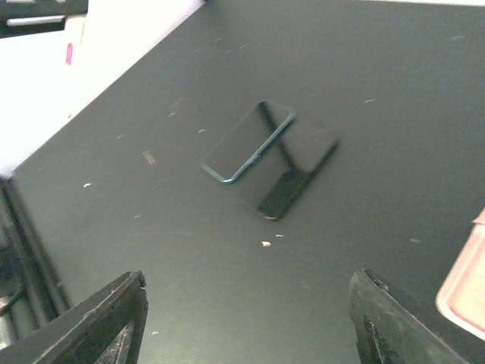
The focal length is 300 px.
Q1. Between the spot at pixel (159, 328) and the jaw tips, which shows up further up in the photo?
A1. The jaw tips.

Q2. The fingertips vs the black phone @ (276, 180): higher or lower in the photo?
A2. Lower.

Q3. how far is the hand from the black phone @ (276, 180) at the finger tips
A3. About 29.4 cm.

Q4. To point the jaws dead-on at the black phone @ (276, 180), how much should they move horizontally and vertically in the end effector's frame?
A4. 4.0 cm to the right, 9.3 cm down.

